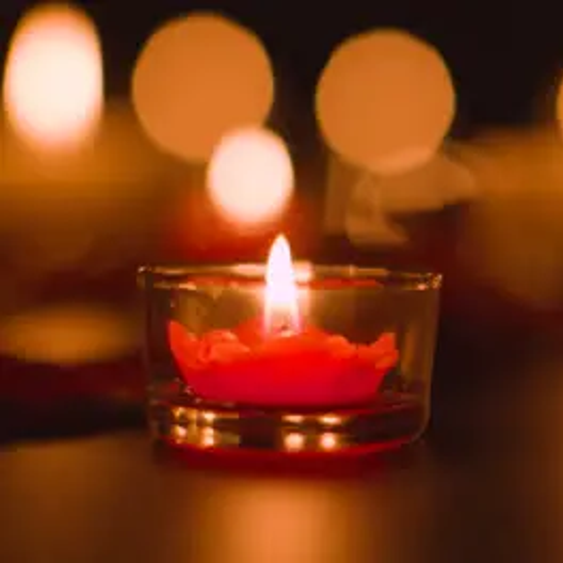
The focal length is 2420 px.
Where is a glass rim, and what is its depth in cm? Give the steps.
Position in the image: (261, 271)
Edge pixels: (137, 274), (442, 278)
Size in pixels = sqrt((442 - 137)^2 + (278 - 274)^2) = 305 px
True size: about 5.8 cm
Distance from the camera = focal length * true size / size in pixels = 2420 * 5.8 / 305 = 46.0 cm
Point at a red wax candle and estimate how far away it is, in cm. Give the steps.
Position in the image: (282, 352)
Edge pixels: (171, 348), (397, 359)
Size in pixels = sqrt((397 - 171)^2 + (359 - 348)^2) = 226 px
True size: about 4.0 cm
Distance from the camera = focal length * true size / size in pixels = 2420 * 4.0 / 226 = 42.8 cm
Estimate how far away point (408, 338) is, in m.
0.445
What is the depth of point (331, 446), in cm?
42.3
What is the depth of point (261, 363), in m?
0.422
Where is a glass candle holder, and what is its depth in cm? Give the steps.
Position in the image: (288, 359)
Edge pixels: (146, 357), (431, 359)
Size in pixels = sqrt((431 - 146)^2 + (359 - 357)^2) = 285 px
True size: about 5.1 cm
Distance from the camera = focal length * true size / size in pixels = 2420 * 5.1 / 285 = 43.3 cm
